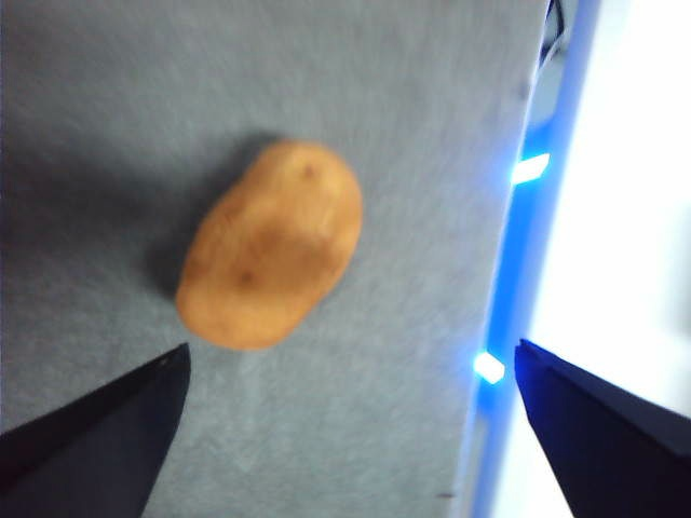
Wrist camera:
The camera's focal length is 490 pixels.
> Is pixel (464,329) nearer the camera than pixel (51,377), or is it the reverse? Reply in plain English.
Pixel (51,377) is in front.
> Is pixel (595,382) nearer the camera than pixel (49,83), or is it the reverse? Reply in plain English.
Pixel (595,382) is in front.
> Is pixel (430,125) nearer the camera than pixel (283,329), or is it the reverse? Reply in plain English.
Pixel (283,329) is in front.
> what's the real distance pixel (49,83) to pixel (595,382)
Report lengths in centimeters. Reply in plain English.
About 23.7 cm apart.
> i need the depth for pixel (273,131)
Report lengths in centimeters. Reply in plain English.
23.4 cm or so.
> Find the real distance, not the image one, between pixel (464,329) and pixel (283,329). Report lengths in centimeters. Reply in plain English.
My estimate is 10.4 cm.
